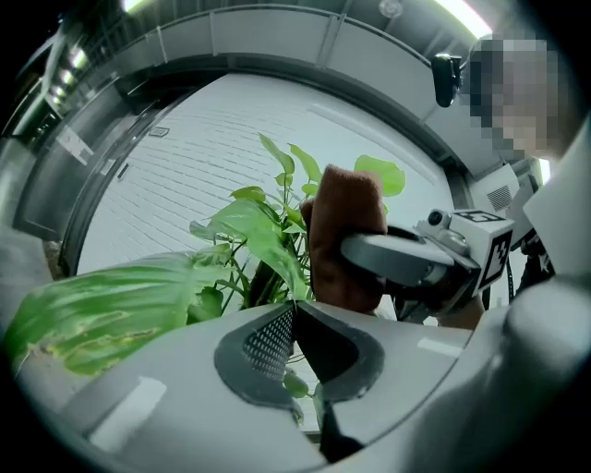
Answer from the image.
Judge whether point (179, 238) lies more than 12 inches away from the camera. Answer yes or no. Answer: Yes
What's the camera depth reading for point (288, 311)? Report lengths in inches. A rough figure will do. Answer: 4 inches
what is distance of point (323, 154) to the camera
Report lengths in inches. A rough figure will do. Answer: 38 inches
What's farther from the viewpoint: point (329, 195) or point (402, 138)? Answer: Point (402, 138)
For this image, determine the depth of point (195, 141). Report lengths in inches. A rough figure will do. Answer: 31 inches
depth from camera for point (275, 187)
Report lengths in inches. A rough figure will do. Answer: 32 inches
